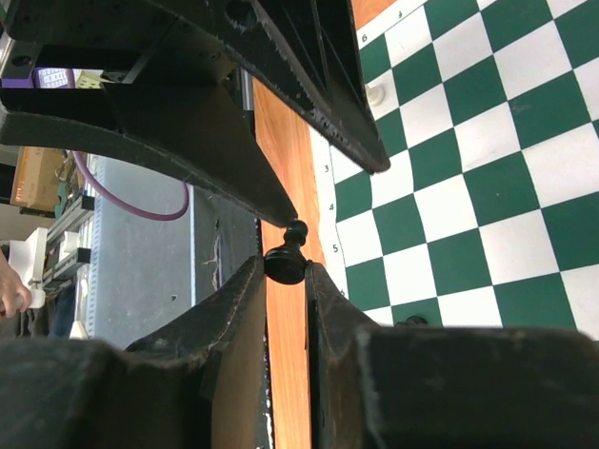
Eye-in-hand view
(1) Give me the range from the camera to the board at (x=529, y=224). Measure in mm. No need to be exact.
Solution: 236 mm
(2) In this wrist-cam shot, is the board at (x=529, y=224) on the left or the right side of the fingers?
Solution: right
